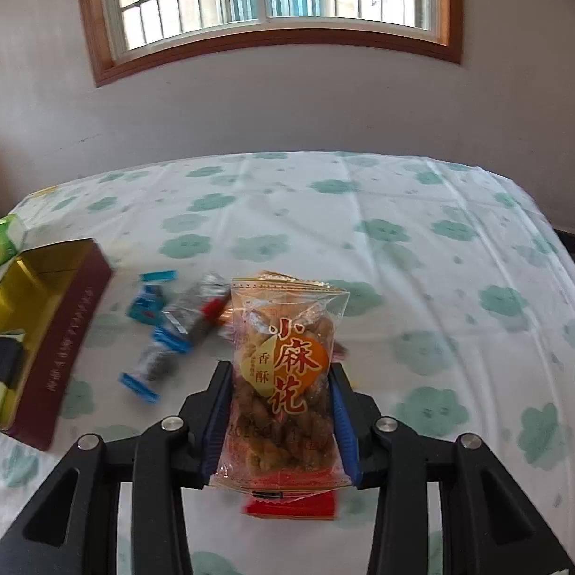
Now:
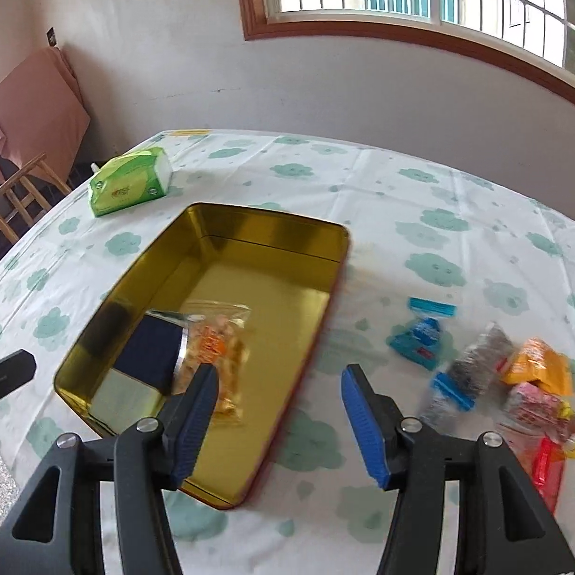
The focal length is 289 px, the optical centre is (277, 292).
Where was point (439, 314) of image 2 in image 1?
[158, 280]
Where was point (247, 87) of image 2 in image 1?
[105, 131]
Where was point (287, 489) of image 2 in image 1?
[64, 433]
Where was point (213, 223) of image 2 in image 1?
[34, 264]
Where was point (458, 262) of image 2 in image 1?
[210, 234]
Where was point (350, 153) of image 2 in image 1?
[152, 173]
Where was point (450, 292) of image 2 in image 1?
[193, 260]
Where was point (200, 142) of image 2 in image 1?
[50, 198]
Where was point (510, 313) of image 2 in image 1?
[259, 260]
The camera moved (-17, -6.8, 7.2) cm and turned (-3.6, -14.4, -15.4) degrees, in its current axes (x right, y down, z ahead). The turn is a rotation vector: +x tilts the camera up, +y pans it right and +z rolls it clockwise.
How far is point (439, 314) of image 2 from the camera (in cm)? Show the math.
Same point in image 1: (158, 280)
Lens distortion: too large to triangulate
Estimated depth ~ 20.9 cm
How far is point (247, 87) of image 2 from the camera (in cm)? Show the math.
Same point in image 1: (105, 131)
Lens distortion: too large to triangulate
Estimated depth ~ 105.7 cm
